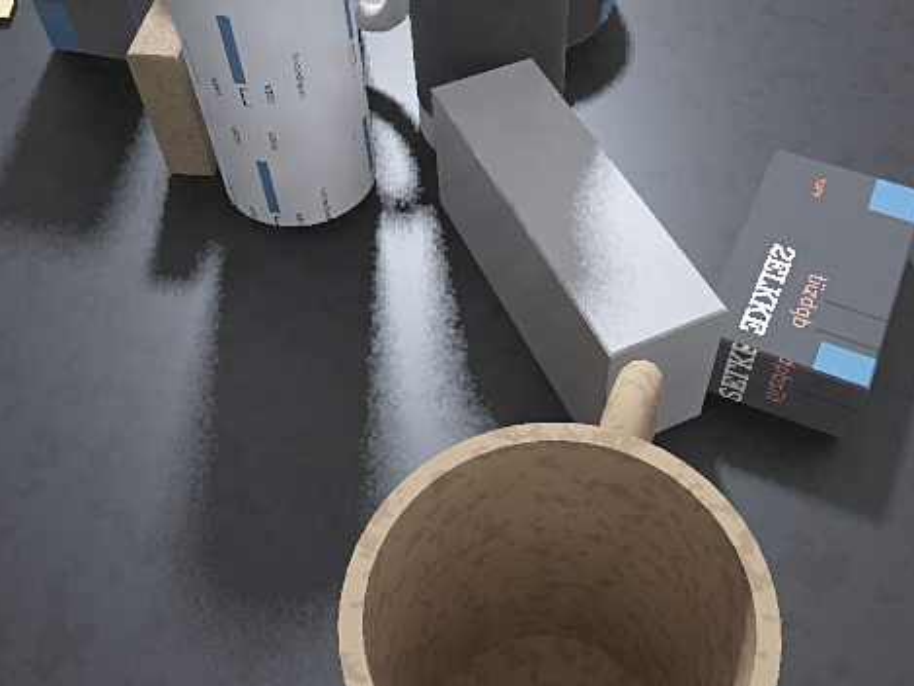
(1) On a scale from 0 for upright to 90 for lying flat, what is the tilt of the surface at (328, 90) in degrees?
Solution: Around 0°
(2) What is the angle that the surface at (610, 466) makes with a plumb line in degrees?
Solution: Around 0°
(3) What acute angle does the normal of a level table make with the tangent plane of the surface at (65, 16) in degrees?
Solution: Around 0°
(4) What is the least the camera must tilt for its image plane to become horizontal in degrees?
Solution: Around 37°
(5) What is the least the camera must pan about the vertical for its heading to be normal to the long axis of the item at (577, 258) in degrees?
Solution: Around 66°
